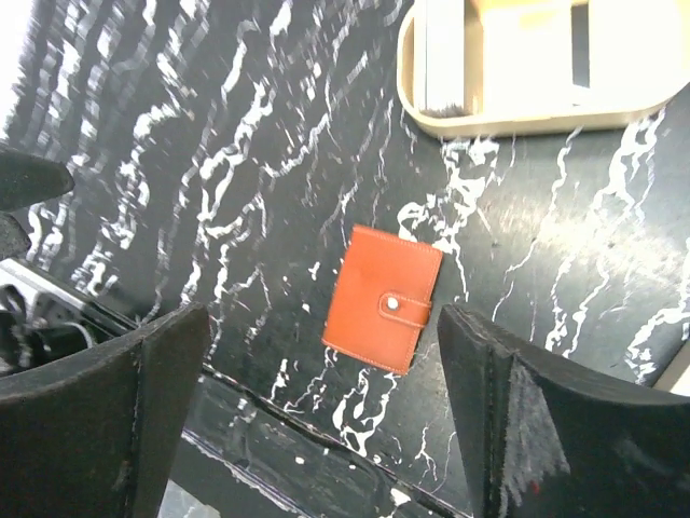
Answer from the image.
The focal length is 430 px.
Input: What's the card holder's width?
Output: It's about 80 millimetres across.
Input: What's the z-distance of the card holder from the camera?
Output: 337 millimetres.
